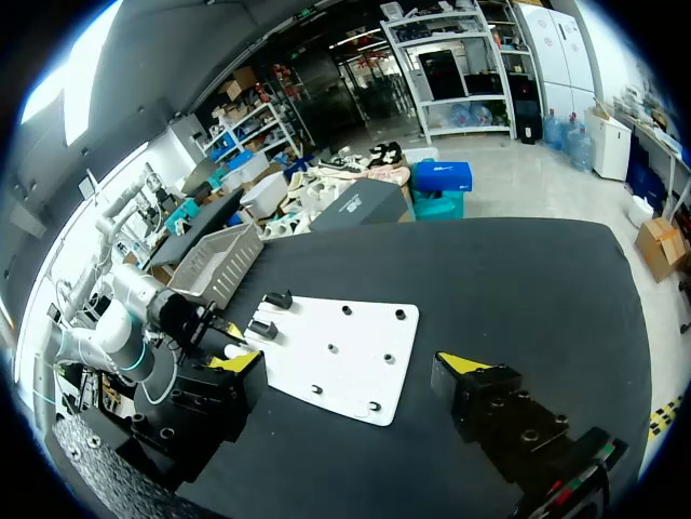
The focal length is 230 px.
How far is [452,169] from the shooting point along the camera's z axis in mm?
1111

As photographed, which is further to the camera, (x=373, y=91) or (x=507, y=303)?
(x=373, y=91)

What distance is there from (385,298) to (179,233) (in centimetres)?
183.8

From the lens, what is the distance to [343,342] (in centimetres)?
29.8

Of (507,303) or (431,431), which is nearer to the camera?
(431,431)

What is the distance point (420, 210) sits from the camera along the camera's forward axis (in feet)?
3.87

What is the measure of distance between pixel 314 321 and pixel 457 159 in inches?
95.57

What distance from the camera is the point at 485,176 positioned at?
1672mm

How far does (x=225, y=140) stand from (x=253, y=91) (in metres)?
1.35

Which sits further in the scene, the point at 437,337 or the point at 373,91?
the point at 373,91

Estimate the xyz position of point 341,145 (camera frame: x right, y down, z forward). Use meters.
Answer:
(-0.155, -2.288, 3.681)

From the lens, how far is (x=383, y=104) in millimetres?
3206

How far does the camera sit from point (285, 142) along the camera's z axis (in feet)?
10.67

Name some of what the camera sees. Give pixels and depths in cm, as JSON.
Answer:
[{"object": "board", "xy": [336, 346], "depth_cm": 29.8}]

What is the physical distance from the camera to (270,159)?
131.80 inches

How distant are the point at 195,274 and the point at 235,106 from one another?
3820 millimetres

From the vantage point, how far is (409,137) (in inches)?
114.76

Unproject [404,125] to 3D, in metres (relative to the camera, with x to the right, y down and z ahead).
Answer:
(0.921, -2.481, 3.233)
